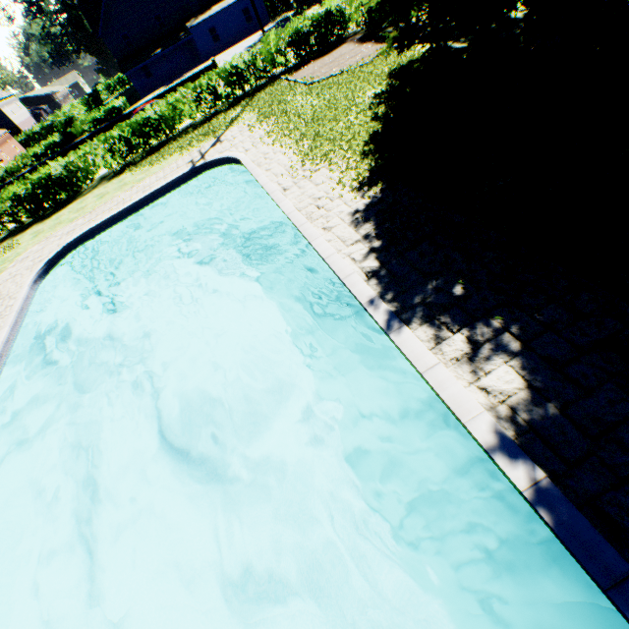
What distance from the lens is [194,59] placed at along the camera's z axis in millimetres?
45031

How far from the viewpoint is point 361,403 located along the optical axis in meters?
6.96

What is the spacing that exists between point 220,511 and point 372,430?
3603 millimetres

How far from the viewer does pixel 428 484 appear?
548 cm

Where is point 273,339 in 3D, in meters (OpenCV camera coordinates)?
(-1.21, 0.75, 9.37)

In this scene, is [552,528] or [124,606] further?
[124,606]

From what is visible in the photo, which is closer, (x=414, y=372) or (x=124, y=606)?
(x=414, y=372)

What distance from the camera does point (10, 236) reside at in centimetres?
1900

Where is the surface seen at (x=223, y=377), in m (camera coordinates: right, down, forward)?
(-2.64, 1.84, 9.12)

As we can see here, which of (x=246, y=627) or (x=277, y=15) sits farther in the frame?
(x=277, y=15)

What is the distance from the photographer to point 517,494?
11.9ft

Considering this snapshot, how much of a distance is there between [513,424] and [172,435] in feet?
26.2

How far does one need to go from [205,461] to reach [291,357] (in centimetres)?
325

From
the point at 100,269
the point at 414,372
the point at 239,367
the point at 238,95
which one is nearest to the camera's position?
the point at 414,372

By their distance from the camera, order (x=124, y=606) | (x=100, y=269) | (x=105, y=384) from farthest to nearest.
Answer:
(x=100, y=269) → (x=105, y=384) → (x=124, y=606)

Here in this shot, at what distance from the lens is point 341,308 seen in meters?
9.15

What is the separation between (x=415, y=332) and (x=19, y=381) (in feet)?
39.7

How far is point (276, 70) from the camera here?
1947 centimetres

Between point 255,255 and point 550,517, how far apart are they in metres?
12.0

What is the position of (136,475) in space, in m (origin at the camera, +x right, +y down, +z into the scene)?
(-4.55, 4.10, 8.02)

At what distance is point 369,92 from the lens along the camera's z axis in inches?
480

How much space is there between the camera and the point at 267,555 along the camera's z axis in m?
5.70

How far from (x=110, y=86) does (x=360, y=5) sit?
221ft
